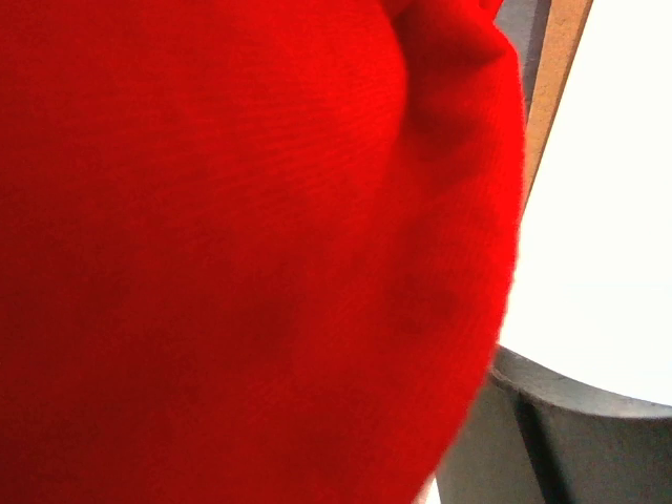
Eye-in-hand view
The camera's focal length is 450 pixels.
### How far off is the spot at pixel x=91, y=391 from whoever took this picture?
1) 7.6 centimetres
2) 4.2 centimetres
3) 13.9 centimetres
2

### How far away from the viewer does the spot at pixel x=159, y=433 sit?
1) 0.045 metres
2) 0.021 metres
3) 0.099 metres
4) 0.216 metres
1

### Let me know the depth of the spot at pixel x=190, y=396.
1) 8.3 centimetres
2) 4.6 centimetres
2

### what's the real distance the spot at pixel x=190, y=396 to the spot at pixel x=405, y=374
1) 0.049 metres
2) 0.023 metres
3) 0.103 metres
2

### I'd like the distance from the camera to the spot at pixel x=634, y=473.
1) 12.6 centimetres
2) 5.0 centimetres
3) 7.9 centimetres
2

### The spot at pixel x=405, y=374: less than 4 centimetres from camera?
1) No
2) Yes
1

